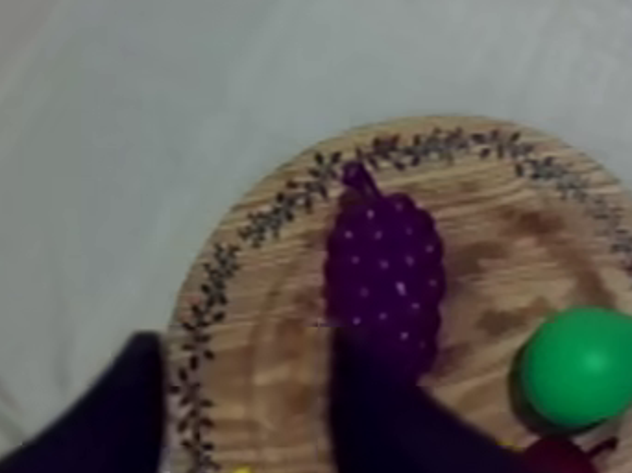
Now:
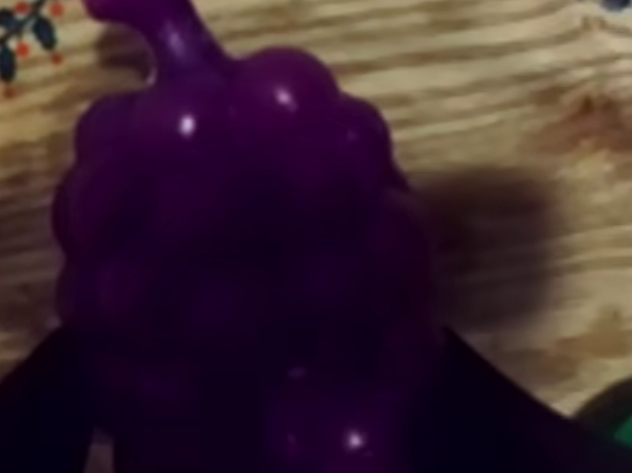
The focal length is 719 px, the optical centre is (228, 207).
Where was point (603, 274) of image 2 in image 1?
[536, 283]
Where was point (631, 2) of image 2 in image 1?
[541, 176]
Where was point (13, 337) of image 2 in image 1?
[299, 308]
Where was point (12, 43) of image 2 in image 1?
[310, 194]
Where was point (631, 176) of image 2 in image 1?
[544, 243]
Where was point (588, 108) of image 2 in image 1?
[525, 218]
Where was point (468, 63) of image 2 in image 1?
[477, 204]
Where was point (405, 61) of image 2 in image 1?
[453, 204]
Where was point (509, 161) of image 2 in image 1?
[493, 239]
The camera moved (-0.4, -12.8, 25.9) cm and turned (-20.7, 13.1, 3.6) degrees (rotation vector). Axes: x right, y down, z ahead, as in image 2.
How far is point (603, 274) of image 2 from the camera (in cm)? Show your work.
Match in image 1: (536, 283)
Lens distortion: too large to triangulate
Estimated depth ≈ 15.4 cm
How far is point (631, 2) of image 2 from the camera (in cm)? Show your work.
Match in image 1: (541, 176)
Lens distortion: too large to triangulate
Estimated depth ≈ 14.4 cm
